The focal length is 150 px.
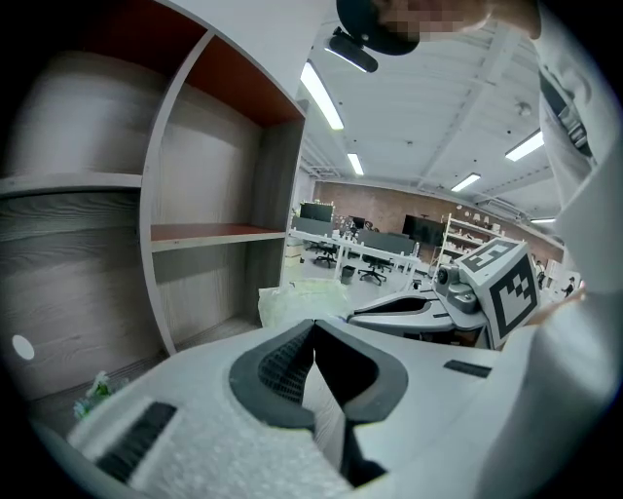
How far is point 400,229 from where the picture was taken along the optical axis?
4075 millimetres

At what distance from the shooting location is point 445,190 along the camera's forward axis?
11.053 ft

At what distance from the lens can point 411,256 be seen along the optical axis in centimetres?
193.4

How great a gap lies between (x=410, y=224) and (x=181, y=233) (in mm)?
4927

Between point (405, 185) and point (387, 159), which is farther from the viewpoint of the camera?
point (405, 185)

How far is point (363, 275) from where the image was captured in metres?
2.981

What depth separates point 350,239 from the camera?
2.371m

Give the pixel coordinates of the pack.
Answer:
(302, 298)

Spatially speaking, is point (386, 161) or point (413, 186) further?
point (413, 186)

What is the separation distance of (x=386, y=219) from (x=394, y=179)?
4.032 ft

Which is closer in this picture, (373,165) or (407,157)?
(407,157)

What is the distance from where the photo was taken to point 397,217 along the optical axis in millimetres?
4056

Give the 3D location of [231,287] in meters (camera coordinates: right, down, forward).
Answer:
(-0.218, 0.109, 0.361)

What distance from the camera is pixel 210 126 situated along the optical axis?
0.206m

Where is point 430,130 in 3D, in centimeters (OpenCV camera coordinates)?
(194.4, -191.4, 163.7)

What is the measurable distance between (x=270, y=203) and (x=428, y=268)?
16.932ft

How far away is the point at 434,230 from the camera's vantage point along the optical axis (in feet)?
11.984

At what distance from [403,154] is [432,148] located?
681mm
